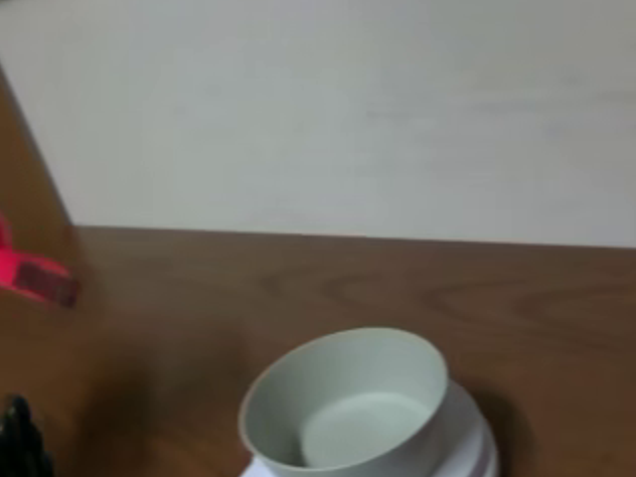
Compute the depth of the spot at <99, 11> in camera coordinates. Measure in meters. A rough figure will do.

~0.82 m

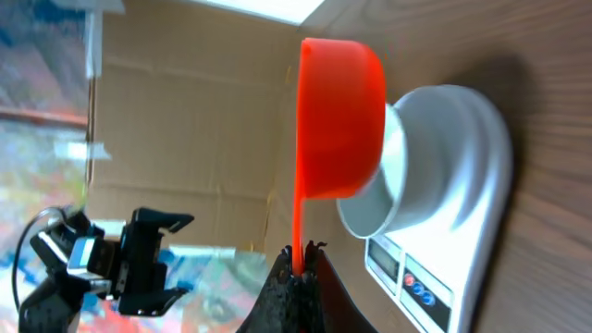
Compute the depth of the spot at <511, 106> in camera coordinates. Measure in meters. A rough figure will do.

~0.23 m

